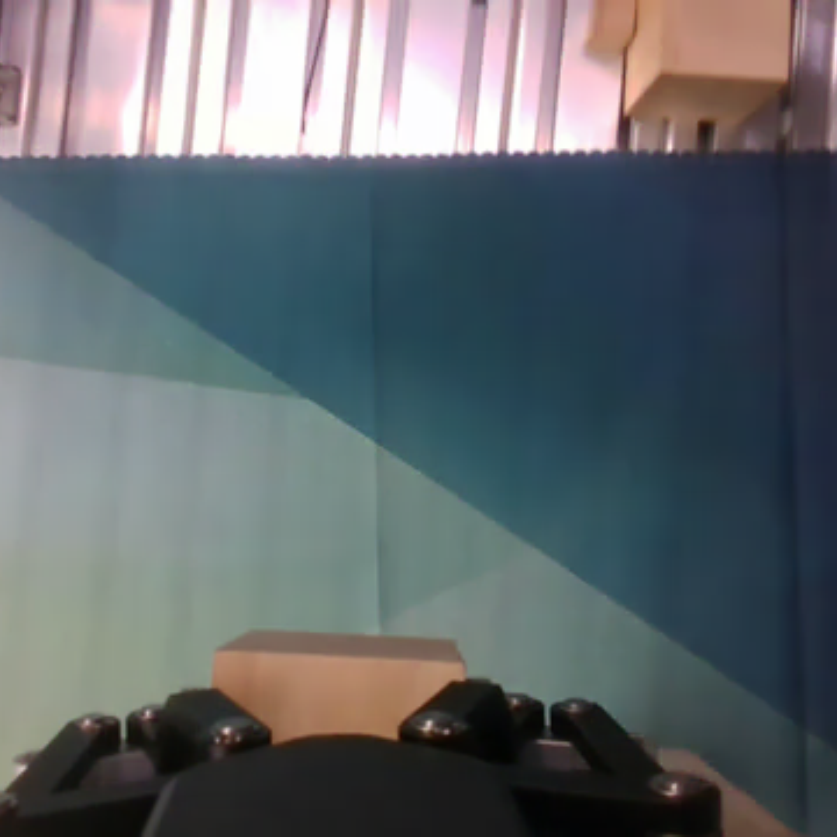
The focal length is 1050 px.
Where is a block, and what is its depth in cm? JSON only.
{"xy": [710, 47], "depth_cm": 47.1}
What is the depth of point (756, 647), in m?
0.516
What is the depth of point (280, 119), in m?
0.529
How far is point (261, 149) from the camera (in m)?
0.528
